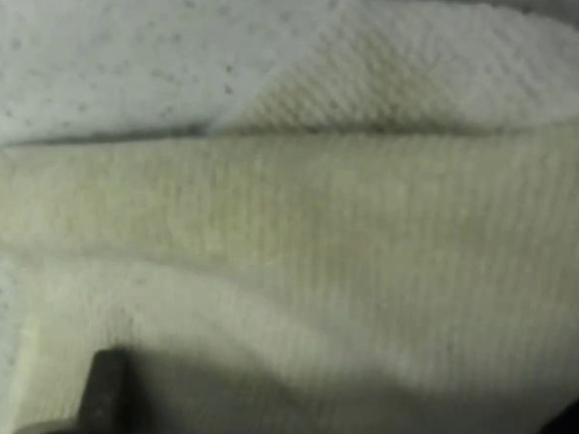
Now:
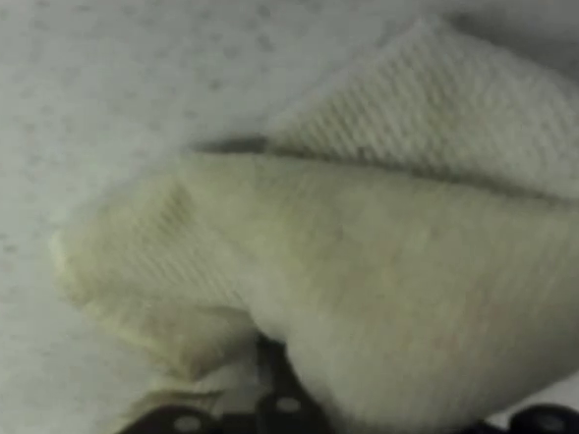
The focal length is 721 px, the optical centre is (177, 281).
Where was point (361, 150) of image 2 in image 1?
moved
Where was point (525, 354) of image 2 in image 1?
moved
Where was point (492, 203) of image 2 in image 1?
moved
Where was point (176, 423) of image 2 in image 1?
on the gripper
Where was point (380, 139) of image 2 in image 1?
moved
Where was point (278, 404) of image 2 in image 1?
on the gripper
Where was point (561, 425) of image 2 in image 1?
on the gripper
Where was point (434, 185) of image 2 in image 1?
moved
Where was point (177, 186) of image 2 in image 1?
moved
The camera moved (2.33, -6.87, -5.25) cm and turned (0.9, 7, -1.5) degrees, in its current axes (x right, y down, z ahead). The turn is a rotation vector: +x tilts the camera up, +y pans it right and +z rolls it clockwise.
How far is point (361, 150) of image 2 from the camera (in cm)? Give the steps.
Match in image 1: it moved, so can't triangulate
Estimated depth: about 14.4 cm
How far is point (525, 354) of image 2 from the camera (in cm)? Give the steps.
Match in image 1: it moved, so can't triangulate
Estimated depth: about 12.9 cm
